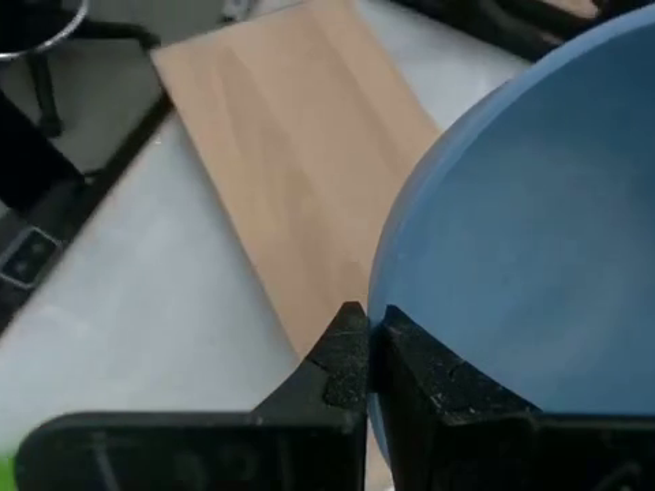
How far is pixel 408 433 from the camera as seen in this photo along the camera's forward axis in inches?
2.82

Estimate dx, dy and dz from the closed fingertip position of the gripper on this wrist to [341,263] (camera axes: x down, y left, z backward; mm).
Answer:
(-5, 0, -237)

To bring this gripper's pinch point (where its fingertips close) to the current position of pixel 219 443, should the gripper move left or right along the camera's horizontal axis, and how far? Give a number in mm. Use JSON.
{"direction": "left", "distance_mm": 19}

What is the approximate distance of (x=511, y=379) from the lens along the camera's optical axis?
0.139 metres

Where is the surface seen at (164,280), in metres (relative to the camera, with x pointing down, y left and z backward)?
(0.031, 0.143, -0.384)

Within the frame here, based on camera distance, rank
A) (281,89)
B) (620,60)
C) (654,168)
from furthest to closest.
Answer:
(281,89), (654,168), (620,60)

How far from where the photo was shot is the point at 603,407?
0.466 feet

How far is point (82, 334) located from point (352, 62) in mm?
340

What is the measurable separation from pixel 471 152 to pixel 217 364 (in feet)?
0.999

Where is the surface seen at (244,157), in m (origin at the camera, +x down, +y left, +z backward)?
(-0.074, 0.070, -0.372)

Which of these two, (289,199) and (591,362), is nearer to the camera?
(591,362)

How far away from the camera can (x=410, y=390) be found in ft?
0.228

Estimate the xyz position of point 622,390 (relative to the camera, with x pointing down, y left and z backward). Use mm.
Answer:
(48, -98, -143)

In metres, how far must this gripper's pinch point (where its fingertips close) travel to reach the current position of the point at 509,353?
0.058

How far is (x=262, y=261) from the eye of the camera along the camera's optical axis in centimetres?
34.3

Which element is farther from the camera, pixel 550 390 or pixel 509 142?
pixel 550 390

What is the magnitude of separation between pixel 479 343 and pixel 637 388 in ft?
0.191

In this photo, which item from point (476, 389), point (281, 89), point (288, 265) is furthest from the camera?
point (281, 89)

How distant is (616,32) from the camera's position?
0.093 m

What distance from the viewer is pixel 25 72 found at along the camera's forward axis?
1.410 metres

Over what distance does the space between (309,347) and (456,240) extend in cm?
21.8

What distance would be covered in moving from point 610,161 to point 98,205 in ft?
1.326

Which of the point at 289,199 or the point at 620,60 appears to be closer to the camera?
the point at 620,60

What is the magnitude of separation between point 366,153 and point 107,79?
144.2 cm

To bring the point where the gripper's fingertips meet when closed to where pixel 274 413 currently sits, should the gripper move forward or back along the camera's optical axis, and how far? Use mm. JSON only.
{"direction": "back", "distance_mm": 54}

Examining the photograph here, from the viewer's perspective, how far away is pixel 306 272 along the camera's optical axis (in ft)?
1.122

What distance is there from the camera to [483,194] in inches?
4.85
